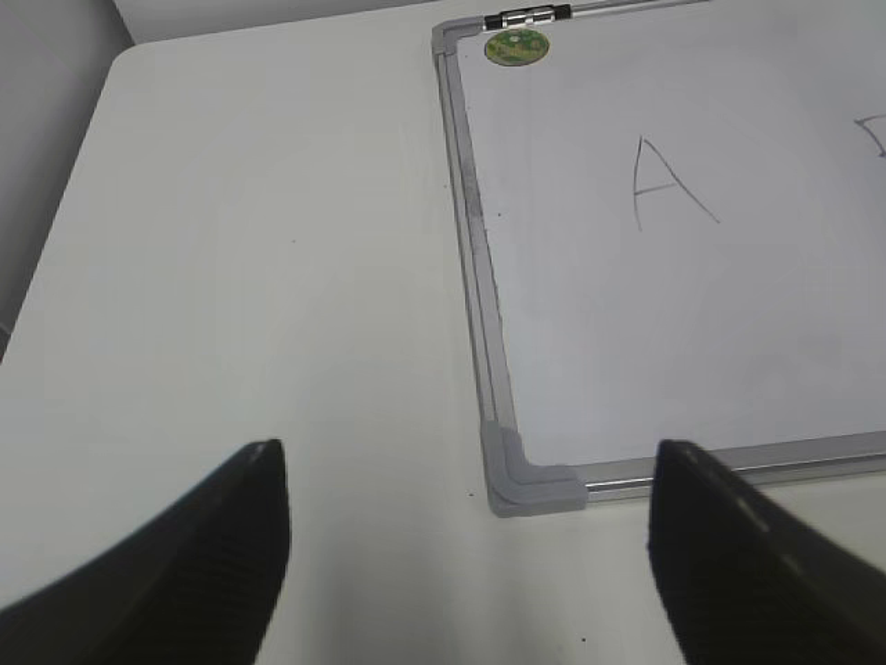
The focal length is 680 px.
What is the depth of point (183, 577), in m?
0.080
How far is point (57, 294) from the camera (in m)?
0.467
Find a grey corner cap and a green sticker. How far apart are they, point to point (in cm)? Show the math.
Grey corner cap: at (447, 33), depth ≈ 60.0 cm
Green sticker: at (515, 47), depth ≈ 57.6 cm
Offset across the image ≈ 6.1 cm
Depth offset = 60.0 − 57.6 = 2.4 cm
Straight-line distance = √(offset across the image² + depth offset²) = √(6.1² + 2.4²) = 6.6 cm
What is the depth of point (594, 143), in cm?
49.3
